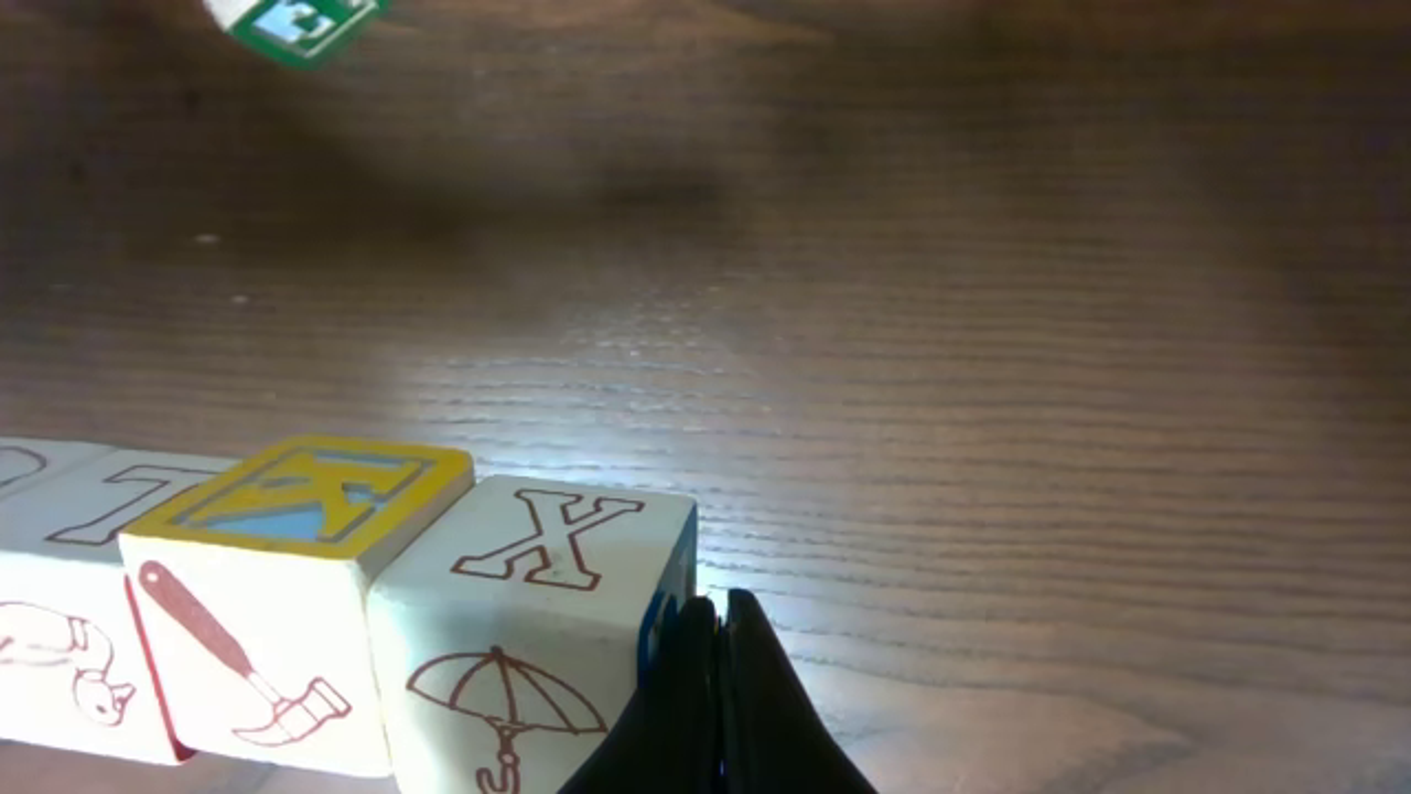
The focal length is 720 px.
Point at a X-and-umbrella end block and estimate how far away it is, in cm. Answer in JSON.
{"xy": [552, 596], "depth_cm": 8.1}
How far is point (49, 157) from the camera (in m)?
0.186
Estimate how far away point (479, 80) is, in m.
0.177
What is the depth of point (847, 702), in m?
0.198
